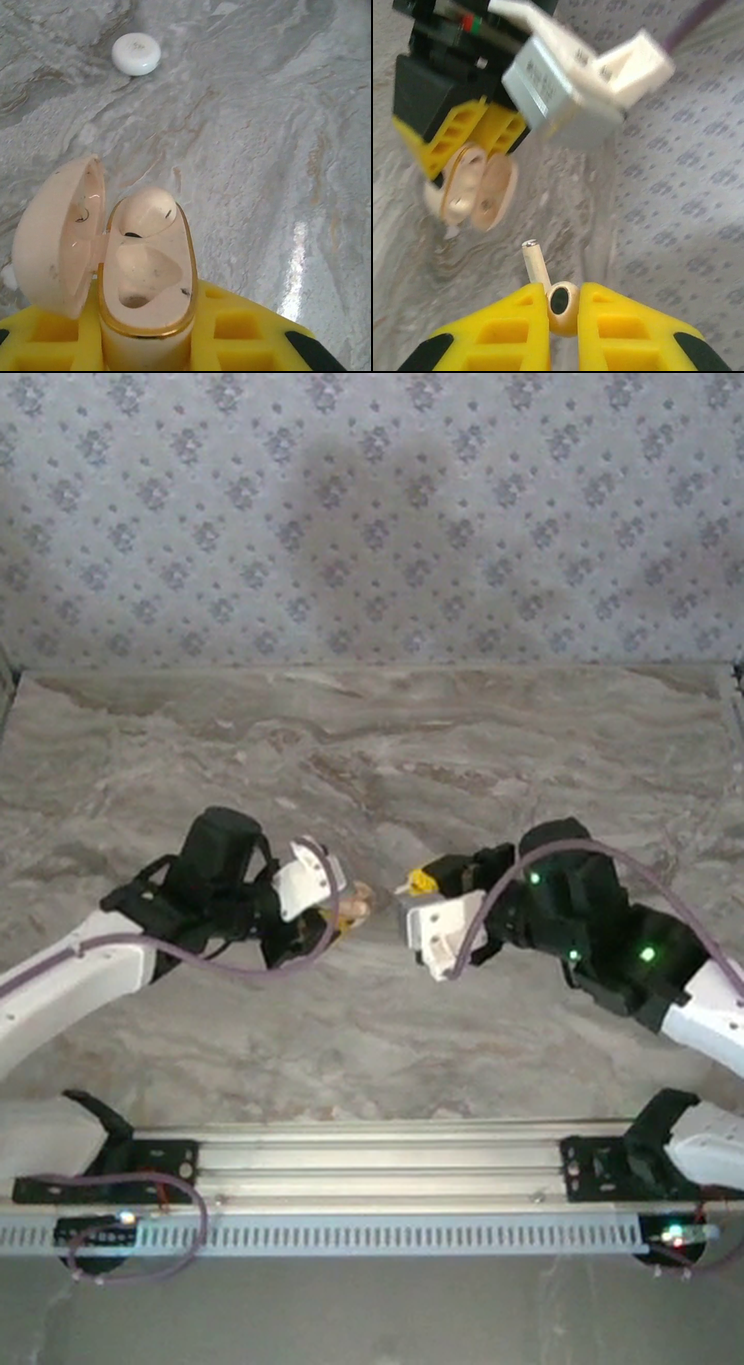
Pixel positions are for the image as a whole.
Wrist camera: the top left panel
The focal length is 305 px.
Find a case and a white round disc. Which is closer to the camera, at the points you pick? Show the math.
Case: at (145, 270), depth ≈ 7.1 cm
White round disc: at (136, 53), depth ≈ 29.7 cm
Comparison: 7.1 < 29.7
Closer to the camera: case
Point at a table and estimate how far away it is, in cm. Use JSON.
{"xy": [262, 117], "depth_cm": 28.9}
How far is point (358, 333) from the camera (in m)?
0.209
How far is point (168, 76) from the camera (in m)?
0.310
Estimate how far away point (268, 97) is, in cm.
29.9
